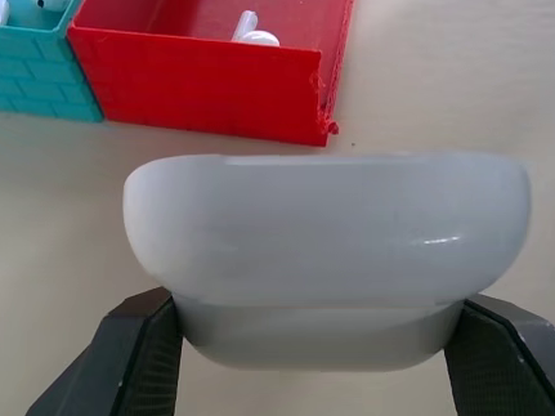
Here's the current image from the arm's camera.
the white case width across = 5.3 cm
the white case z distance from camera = 7.1 cm
